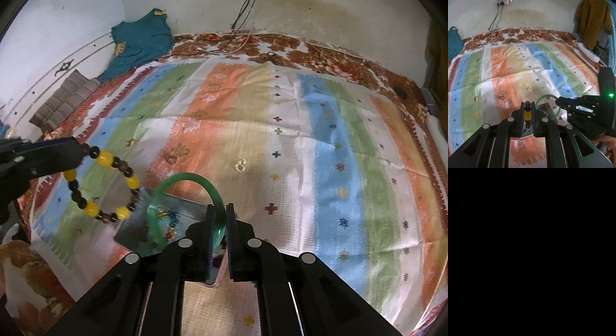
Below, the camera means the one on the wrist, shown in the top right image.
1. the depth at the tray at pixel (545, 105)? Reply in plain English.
The tray at pixel (545, 105) sits about 10.9 in away.
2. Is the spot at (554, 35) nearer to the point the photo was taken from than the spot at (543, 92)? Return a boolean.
False
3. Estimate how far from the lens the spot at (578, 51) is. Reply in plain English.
It's roughly 33.3 in from the lens.
